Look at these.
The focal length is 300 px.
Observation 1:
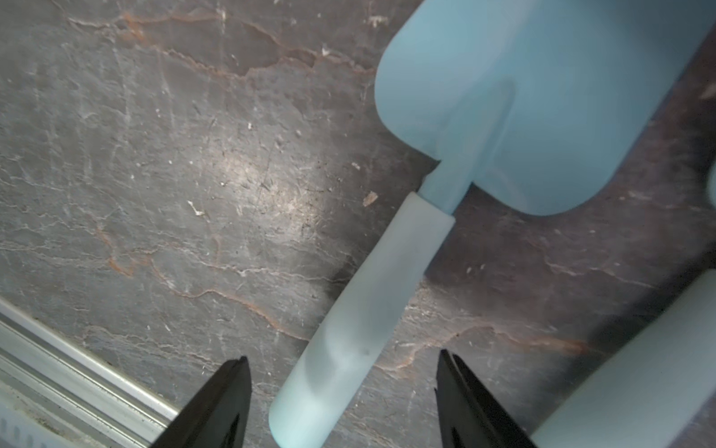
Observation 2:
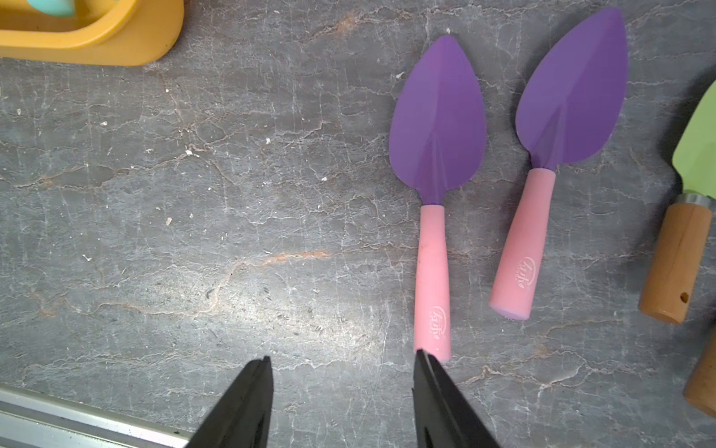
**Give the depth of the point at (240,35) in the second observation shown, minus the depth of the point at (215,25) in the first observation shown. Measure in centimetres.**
12.6 cm.

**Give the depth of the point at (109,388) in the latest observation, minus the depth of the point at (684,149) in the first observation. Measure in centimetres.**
14.8 cm.

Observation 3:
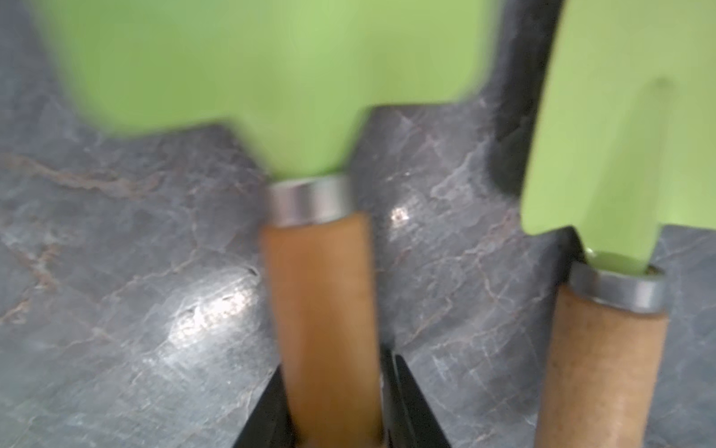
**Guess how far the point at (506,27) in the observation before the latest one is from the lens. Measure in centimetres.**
Around 23.6 cm.

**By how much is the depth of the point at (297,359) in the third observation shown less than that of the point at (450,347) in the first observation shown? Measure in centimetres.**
6.6 cm.

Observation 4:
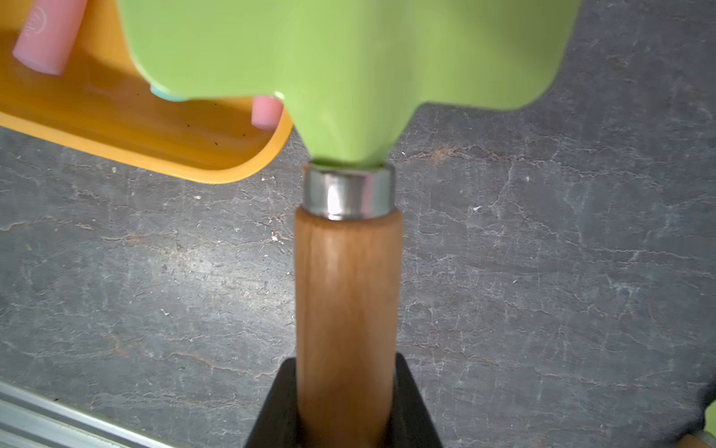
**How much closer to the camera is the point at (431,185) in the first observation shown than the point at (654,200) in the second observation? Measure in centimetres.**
14.8 cm.

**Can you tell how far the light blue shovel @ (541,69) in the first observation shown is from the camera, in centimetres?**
Around 9.4 cm.

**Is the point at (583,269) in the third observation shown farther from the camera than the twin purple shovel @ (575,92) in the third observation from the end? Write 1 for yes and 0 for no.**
0

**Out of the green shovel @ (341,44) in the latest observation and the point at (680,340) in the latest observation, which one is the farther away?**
The point at (680,340) in the latest observation.

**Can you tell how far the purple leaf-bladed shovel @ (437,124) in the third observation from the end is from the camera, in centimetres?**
Around 22.7 cm.

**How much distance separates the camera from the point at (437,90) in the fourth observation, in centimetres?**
Around 6.3 cm.

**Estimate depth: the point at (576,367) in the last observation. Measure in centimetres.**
Around 30.4 cm.

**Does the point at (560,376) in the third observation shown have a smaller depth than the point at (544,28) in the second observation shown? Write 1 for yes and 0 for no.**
1

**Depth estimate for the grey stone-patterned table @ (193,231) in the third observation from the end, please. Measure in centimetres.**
Around 23.7 cm.

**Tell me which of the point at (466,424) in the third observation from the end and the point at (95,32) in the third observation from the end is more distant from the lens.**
The point at (95,32) in the third observation from the end.

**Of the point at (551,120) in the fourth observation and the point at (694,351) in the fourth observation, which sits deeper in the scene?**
The point at (694,351) in the fourth observation.

